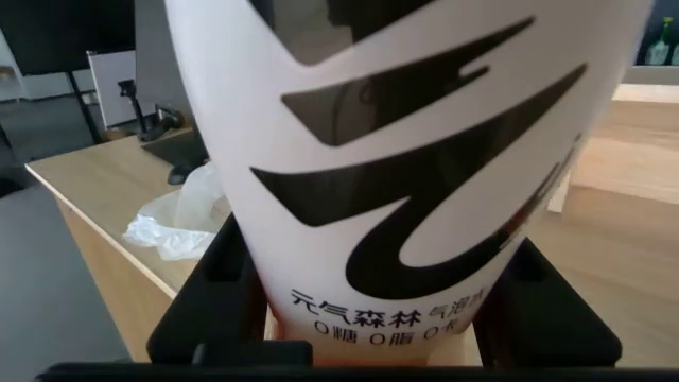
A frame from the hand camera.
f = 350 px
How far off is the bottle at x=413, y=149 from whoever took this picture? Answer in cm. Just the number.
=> 4.7
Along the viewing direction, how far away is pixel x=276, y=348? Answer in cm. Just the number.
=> 6.3
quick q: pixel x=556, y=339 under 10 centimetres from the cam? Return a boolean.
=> true
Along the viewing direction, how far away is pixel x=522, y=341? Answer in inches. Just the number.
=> 2.6
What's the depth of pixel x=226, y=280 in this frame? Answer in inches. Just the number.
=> 3.3
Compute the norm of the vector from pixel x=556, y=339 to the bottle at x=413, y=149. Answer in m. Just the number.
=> 0.050
